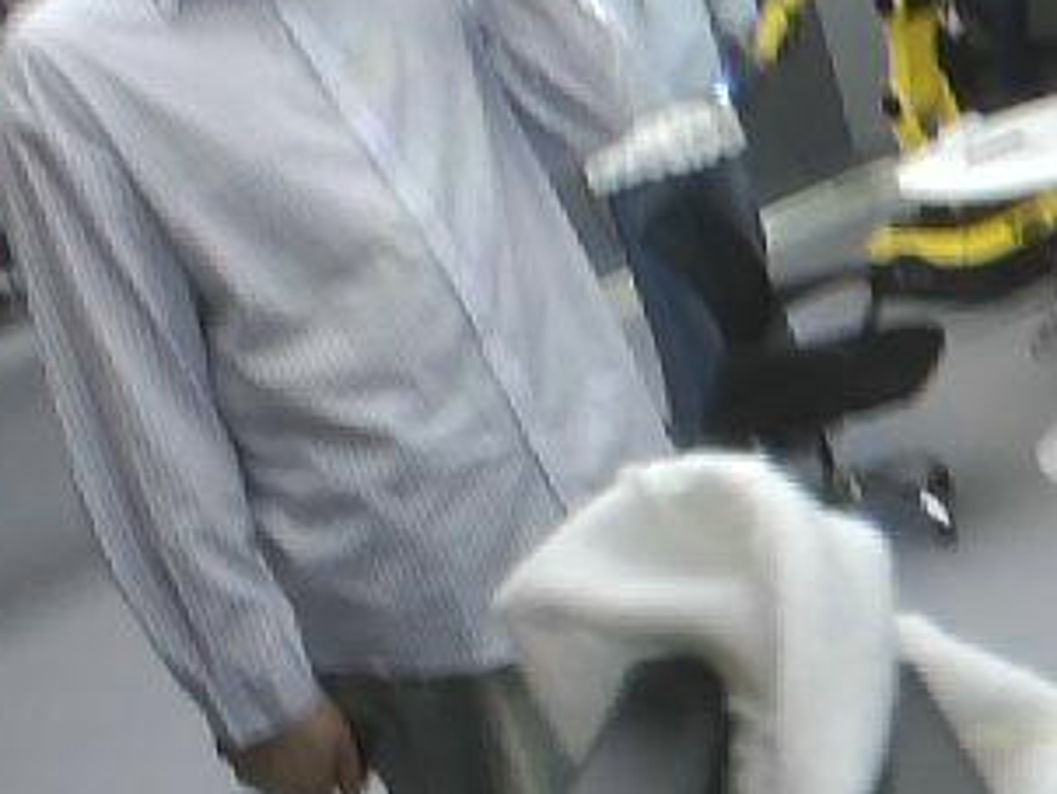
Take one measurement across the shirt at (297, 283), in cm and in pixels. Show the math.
Real size ~ 41.4 cm
Opposite edges: (44, 350), (562, 215)
Size in pixels = sqrt((562 - 44)**2 + (350 - 215)**2) = 535 px
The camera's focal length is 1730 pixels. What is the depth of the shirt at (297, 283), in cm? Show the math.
Depth = focal length * real size / size in pixels = 1730 * 41.4 / 535 = 133.9 cm
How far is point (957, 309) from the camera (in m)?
3.992
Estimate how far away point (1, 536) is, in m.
4.115
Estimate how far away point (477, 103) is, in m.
1.356
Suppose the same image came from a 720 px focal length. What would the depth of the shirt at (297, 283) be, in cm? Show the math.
Depth = focal length * real size / size in pixels = 720 * 41.4 / 535 = 55.7 cm
